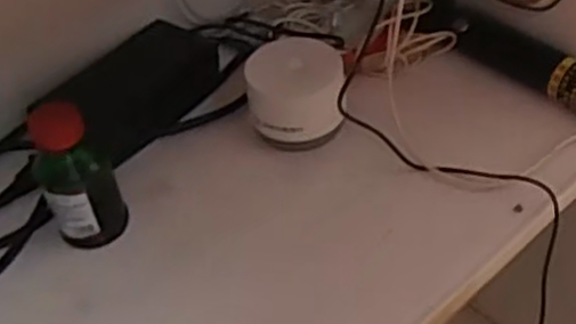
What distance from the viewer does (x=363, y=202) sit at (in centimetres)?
54.8

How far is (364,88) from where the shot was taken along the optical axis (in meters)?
0.624

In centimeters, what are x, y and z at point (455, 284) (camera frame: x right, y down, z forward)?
(10.5, 7.7, 49.1)

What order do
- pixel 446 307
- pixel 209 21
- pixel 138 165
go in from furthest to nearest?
pixel 209 21 → pixel 138 165 → pixel 446 307

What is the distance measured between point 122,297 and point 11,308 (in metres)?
0.066

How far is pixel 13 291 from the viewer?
0.523 meters

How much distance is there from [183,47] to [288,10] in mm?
90

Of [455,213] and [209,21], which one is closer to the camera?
[455,213]

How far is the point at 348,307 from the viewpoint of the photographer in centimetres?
49.1

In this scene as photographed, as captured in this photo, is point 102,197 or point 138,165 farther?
point 138,165

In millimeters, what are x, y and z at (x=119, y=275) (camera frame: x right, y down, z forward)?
(-107, 73, 529)

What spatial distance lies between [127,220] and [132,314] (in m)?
0.067

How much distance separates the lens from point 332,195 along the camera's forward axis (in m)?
0.557

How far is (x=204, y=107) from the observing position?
0.614 meters

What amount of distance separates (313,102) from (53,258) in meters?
0.199

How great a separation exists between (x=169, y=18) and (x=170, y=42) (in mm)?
23

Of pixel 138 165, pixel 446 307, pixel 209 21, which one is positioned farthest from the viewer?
pixel 209 21

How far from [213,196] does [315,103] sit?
9.8 centimetres

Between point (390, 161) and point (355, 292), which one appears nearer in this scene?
point (355, 292)

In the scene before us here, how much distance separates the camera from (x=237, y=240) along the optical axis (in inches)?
21.46

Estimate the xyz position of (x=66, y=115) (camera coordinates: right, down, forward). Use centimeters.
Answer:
(-13.0, -2.8, 48.9)

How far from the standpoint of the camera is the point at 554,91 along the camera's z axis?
581 millimetres

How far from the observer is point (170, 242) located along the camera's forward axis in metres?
0.549
